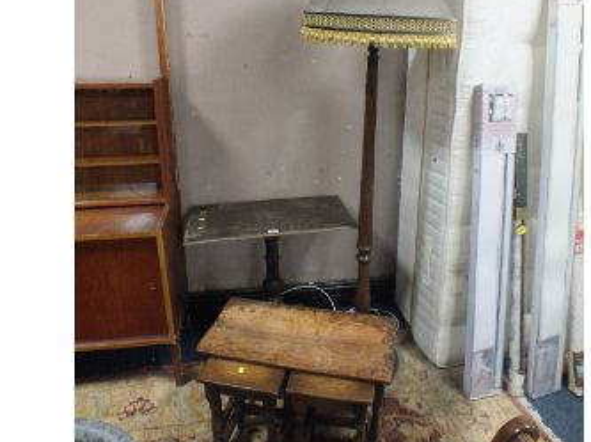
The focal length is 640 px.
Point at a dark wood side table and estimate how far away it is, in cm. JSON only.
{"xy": [309, 347], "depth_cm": 194.3}
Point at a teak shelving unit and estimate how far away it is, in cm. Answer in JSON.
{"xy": [128, 196], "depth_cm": 239.2}
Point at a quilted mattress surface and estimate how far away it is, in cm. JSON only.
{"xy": [444, 96], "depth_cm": 231.6}
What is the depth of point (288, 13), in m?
2.522
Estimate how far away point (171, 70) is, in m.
2.495
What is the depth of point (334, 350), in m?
1.930
